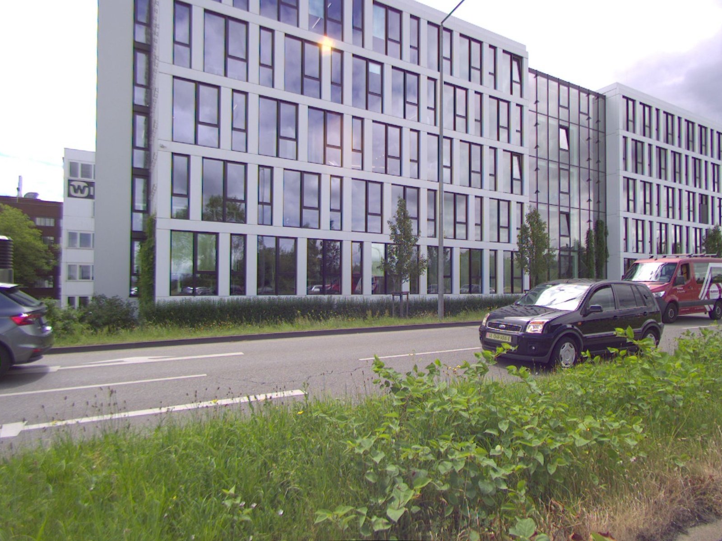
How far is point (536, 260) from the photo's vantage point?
1023 inches

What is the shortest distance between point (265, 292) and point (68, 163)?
1586 inches

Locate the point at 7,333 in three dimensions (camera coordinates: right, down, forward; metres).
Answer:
(-5.02, 0.86, 6.57)

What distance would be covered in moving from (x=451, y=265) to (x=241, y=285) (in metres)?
13.7

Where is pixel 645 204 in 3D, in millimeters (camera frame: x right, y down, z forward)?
(27286, -6096, 41298)

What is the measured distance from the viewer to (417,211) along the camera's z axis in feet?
92.0

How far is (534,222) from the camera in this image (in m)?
26.7

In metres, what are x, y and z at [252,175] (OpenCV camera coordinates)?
(-5.51, -4.67, 23.11)

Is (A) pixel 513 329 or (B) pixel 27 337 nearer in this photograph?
(B) pixel 27 337

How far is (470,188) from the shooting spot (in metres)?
30.1

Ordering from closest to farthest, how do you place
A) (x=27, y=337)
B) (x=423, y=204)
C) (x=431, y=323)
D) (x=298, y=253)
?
(x=27, y=337), (x=431, y=323), (x=298, y=253), (x=423, y=204)

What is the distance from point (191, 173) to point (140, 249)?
13.7ft

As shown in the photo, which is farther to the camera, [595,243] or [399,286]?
[595,243]

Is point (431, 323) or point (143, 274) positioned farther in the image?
point (143, 274)

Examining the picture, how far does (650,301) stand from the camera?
8680mm

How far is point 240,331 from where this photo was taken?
35.3 feet

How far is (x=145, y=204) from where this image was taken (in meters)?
26.2

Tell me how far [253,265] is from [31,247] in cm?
8007

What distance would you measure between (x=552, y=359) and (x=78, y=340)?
7.86 meters

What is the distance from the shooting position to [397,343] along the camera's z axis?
9696 mm

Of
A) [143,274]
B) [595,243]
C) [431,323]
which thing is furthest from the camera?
[595,243]

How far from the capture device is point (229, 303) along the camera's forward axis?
2129 cm

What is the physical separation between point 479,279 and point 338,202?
460 inches
